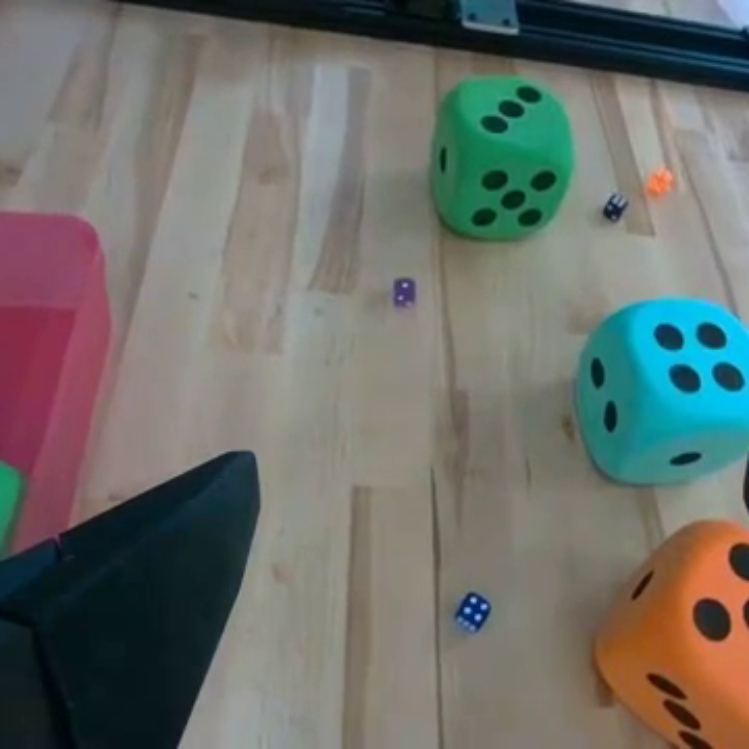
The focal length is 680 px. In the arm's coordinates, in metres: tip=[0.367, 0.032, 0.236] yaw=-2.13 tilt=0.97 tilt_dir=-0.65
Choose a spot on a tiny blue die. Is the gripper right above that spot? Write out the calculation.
Tiny blue die: at (473, 612)
Where the gripper would land: (408, 713)
Error right in the image ≈ 0.028 m
Error up in the image ≈ 0.045 m
Image right, in the arm's axes = (cos(yaw), sin(yaw)) = (cos(-2.13), sin(-2.13)) = (-0.531, -0.848)
Image up, in the arm's axes = (-sin(yaw), cos(yaw)) = (0.848, -0.531)
Move = error right × image right + error up × image up = 0.028 × (-0.531, -0.848) + 0.045 × (0.848, -0.531) = (0.023, -0.048) m
Target = tip + move = (0.367, 0.032) + (0.023, -0.048) = (0.390, -0.016) m
Distance to move = √(0.023² + (-0.048)²) = 0.053 m
Lined up (within 0.02 m)? 0.053 ≥ 0.02, so no
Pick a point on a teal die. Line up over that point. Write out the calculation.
Teal die: at (673, 371)
Where the gripper would land: (408, 713)
Error right in the image ≈ 0.121 m
Error up in the image ≈ 0.149 m
Image right, in the arm's axes = (cos(yaw), sin(yaw)) = (cos(-2.13), sin(-2.13)) = (-0.531, -0.848)
Image up, in the arm's axes = (-sin(yaw), cos(yaw)) = (0.848, -0.531)
Move = error right × image right + error up × image up = 0.121 × (-0.531, -0.848) + 0.149 × (0.848, -0.531) = (0.062, -0.182) m
Target = tip + move = (0.367, 0.032) + (0.062, -0.182) = (0.429, -0.150) m
Distance to move = √(0.062² + (-0.182)²) = 0.192 m
Lined up to begin with (within 0.02 m)? 0.192 ≥ 0.02, so no
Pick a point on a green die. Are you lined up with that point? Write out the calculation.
Green die: at (502, 152)
Where the gripper would land: (408, 713)
Error right in the image ≈ 0.038 m
Error up in the image ≈ 0.300 m
Image right, in the arm's axes = (cos(yaw), sin(yaw)) = (cos(-2.13), sin(-2.13)) = (-0.531, -0.848)
Image up, in the arm's axes = (-sin(yaw), cos(yaw)) = (0.848, -0.531)
Move = error right × image right + error up × image up = 0.038 × (-0.531, -0.848) + 0.300 × (0.848, -0.531) = (0.234, -0.192) m
Target = tip + move = (0.367, 0.032) + (0.234, -0.192) = (0.601, -0.160) m
Distance to move = √(0.234² + (-0.192)²) = 0.303 m
Lined up (within 0.02 m)? 0.303 ≥ 0.02, so no
